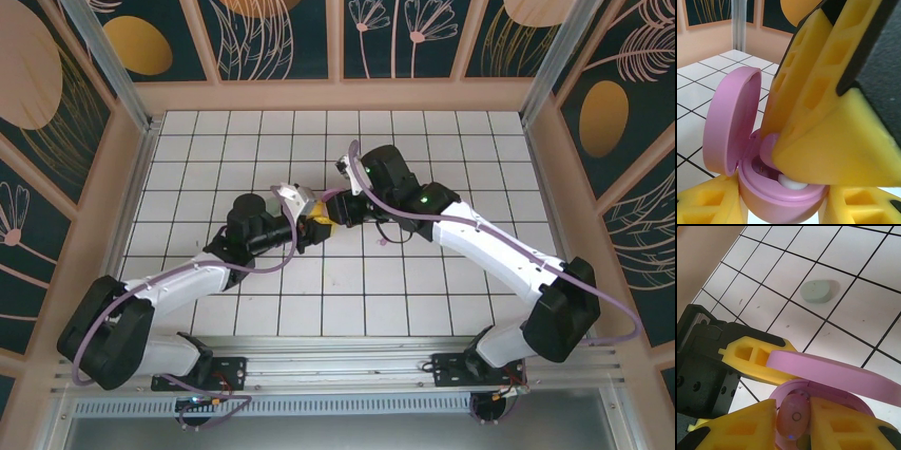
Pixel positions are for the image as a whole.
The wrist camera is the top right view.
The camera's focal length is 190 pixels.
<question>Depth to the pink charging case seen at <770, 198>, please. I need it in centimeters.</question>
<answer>6 cm</answer>
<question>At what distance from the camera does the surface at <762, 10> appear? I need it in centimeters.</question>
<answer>70 cm</answer>
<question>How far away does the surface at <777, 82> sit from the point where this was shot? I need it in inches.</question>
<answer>4 in</answer>
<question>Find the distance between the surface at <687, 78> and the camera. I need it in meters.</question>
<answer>0.53 m</answer>
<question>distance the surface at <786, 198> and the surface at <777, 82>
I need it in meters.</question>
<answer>0.05 m</answer>
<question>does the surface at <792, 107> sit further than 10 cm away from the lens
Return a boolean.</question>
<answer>false</answer>
